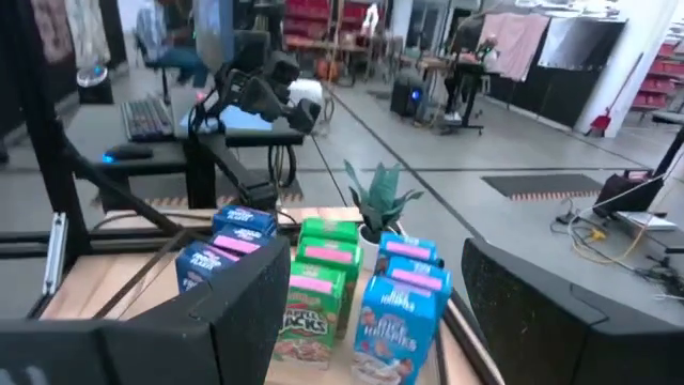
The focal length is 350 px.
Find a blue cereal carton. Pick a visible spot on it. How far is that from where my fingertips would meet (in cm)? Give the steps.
Where the fingertips would meet: pixel (377, 253), depth ≈ 10.9 cm
Blue cereal carton: pixel (398, 317), depth ≈ 35.7 cm
Ahead = object depth - fingertip depth = 35.7 - 10.9 = 24.8 cm
Right of the fingertips ≈ 4.6 cm
Down from the fingertips ≈ 10.8 cm
Distance = √(ahead² + right² + down²) = √(24.8² + 4.6² + 10.8²) = 27.4 cm
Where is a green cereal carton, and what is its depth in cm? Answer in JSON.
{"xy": [316, 282], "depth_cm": 37.1}
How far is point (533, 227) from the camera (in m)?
3.107
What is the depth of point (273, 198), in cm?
79.9
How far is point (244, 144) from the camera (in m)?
1.144
